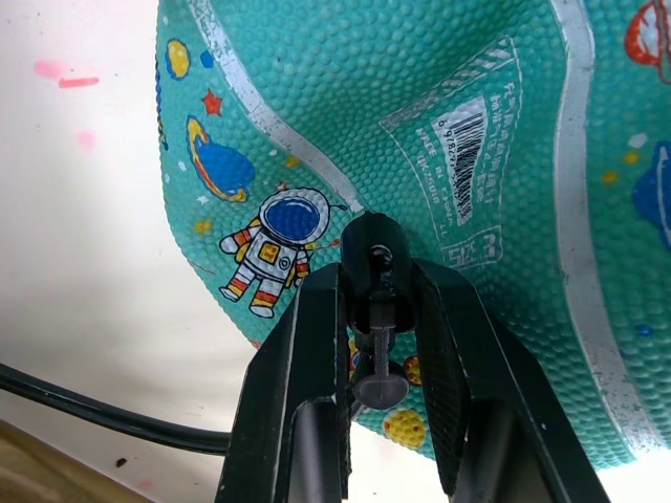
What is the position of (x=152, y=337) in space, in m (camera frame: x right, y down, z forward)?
(-0.080, 0.039, 0.176)

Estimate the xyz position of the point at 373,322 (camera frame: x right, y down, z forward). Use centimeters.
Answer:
(0.8, 1.6, 8.9)

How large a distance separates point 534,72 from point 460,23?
0.017 meters

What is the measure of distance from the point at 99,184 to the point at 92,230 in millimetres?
19

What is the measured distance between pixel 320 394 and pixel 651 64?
2.90 inches

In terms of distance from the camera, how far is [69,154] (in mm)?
164

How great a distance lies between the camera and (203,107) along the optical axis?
0.094 metres

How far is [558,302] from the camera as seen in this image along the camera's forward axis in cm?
7.9

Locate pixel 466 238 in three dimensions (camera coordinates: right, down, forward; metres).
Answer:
(0.032, -0.003, 0.101)

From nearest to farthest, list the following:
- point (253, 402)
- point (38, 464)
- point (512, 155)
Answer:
point (253, 402), point (512, 155), point (38, 464)

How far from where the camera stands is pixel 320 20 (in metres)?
0.076

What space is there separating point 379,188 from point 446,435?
0.063 metres

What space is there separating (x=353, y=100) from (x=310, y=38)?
0.052 feet

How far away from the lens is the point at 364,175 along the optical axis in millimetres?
109

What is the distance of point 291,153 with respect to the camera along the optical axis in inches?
3.98

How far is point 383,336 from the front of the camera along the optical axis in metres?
0.092

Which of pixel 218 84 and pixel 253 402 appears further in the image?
pixel 218 84

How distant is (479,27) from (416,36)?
1.2 centimetres

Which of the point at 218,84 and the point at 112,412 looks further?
the point at 112,412

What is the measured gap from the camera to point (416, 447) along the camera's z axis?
0.374 ft

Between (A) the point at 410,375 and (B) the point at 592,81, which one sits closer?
(B) the point at 592,81

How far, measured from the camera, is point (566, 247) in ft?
0.250

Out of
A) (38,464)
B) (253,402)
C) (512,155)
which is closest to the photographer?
(253,402)
